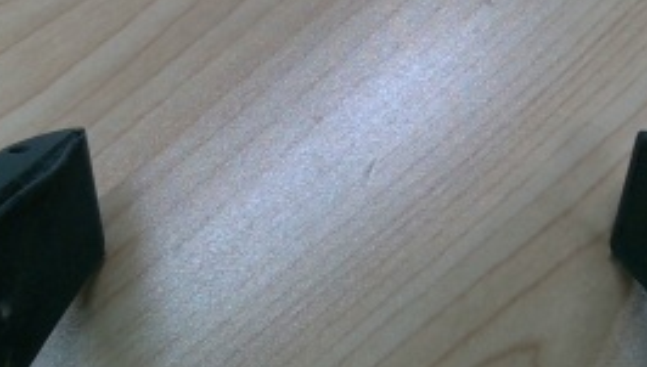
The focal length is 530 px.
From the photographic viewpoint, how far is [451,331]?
9.6 cm

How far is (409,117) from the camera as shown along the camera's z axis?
0.359 ft

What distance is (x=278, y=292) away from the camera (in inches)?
3.84

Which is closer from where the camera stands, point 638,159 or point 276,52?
point 638,159

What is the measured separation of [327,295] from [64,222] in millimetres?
46

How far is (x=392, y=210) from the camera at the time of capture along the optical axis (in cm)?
10.3

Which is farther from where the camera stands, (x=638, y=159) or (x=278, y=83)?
(x=278, y=83)

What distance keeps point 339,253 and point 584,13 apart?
8.0cm

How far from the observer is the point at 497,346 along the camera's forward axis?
0.096m

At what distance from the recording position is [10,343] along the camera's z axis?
0.065 meters

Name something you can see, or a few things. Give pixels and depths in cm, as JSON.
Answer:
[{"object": "table", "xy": [392, 110], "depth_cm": 11.0}]

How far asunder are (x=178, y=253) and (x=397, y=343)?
4.3 cm

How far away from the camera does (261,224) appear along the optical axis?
0.333ft

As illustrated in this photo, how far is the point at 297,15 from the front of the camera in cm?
11.7

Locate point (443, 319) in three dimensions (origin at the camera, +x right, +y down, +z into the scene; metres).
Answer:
(0.022, 0.025, 0.097)

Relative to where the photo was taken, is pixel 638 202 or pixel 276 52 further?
pixel 276 52

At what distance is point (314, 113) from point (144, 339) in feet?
0.176

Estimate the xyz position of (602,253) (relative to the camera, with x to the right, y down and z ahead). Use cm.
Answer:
(5.4, 1.4, 10.2)
